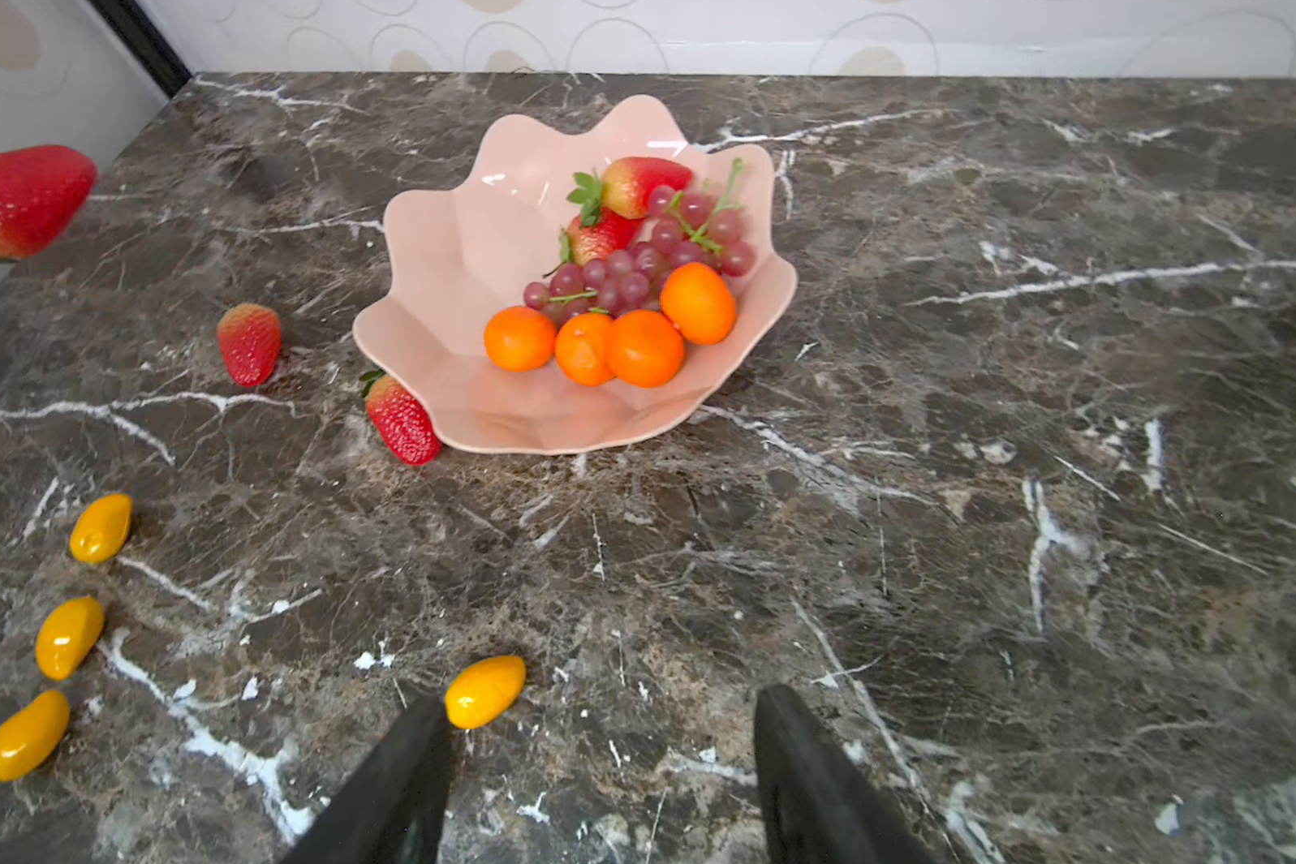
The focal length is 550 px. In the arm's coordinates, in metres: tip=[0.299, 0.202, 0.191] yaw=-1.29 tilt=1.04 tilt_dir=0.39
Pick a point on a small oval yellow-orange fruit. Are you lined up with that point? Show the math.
Small oval yellow-orange fruit: at (29, 733)
Where the gripper would land if lowered straight down: (673, 749)
Error right in the image ≈ -0.324 m
Error up in the image ≈ 0.010 m
Image right, in the arm's axes = (cos(yaw), sin(yaw)) = (cos(-1.29), sin(-1.29)) = (0.277, -0.961)
Image up, in the arm's axes = (-sin(yaw), cos(yaw)) = (0.961, 0.277)
Move = error right × image right + error up × image up = -0.324 × (0.277, -0.961) + 0.010 × (0.961, 0.277) = (-0.080, 0.314) m
New position = tip + move = (0.299, 0.202) + (-0.080, 0.314) = (0.219, 0.516) m
Length of the move = √((-0.080)² + 0.314²) = 0.324 m
Lined up (within 0.02 m)? 0.324 ≥ 0.02, so no
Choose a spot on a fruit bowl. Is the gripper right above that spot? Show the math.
Fruit bowl: at (472, 240)
Where the gripper would land if lowered straight down: (673, 749)
Error right in the image ≈ -0.113 m
Error up in the image ≈ 0.282 m
Image right, in the arm's axes = (cos(yaw), sin(yaw)) = (cos(-1.29), sin(-1.29)) = (0.277, -0.961)
Image up, in the arm's axes = (-sin(yaw), cos(yaw)) = (0.961, 0.277)
Move = error right × image right + error up × image up = -0.113 × (0.277, -0.961) + 0.282 × (0.961, 0.277) = (0.240, 0.187) m
New position = tip + move = (0.299, 0.202) + (0.240, 0.187) = (0.539, 0.389) m
Length of the move = √(0.240² + 0.187²) = 0.304 m
Lined up (within 0.02 m)? 0.304 ≥ 0.02, so no
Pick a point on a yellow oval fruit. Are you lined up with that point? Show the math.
Yellow oval fruit: at (99, 535)
Where the gripper would land if lowered straight down: (673, 749)
Error right in the image ≈ -0.334 m
Error up in the image ≈ 0.108 m
Image right, in the arm's axes = (cos(yaw), sin(yaw)) = (cos(-1.29), sin(-1.29)) = (0.277, -0.961)
Image up, in the arm's axes = (-sin(yaw), cos(yaw)) = (0.961, 0.277)
Move = error right × image right + error up × image up = -0.334 × (0.277, -0.961) + 0.108 × (0.961, 0.277) = (0.011, 0.351) m
New position = tip + move = (0.299, 0.202) + (0.011, 0.351) = (0.310, 0.553) m
Length of the move = √(0.011² + 0.351²) = 0.351 m
Lined up (within 0.02 m)? 0.351 ≥ 0.02, so no
